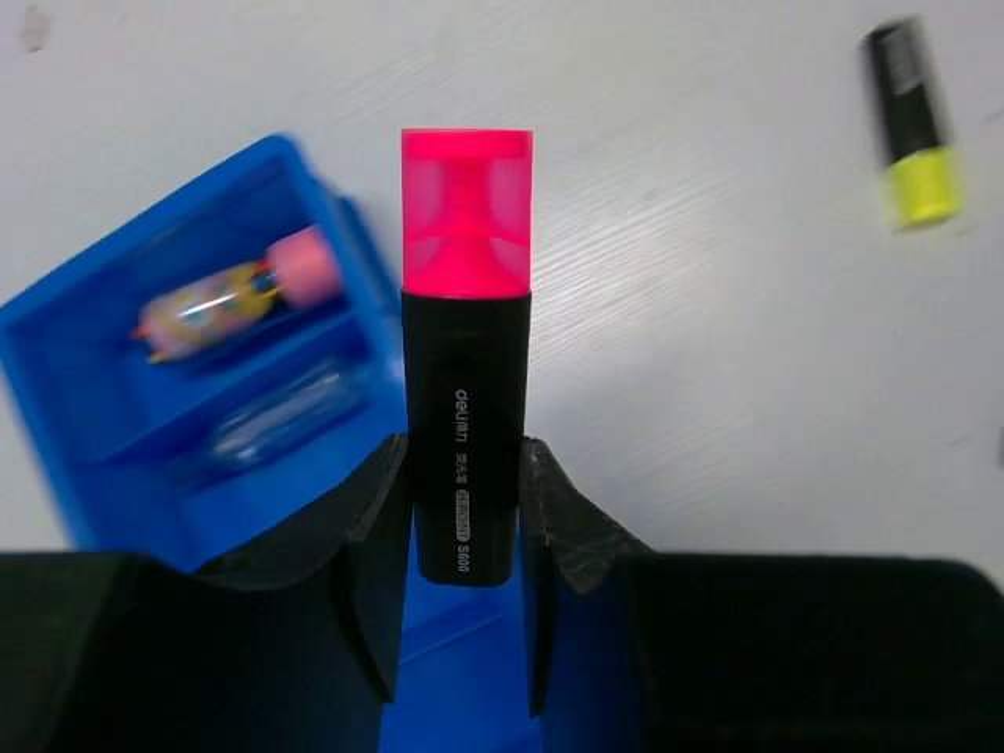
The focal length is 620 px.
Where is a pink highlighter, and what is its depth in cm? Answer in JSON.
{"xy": [465, 179], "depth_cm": 11.4}
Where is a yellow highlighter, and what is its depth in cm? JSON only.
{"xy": [926, 187], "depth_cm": 30.7}
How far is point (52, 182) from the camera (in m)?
0.416
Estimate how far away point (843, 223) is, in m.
0.327
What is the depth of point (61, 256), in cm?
41.3
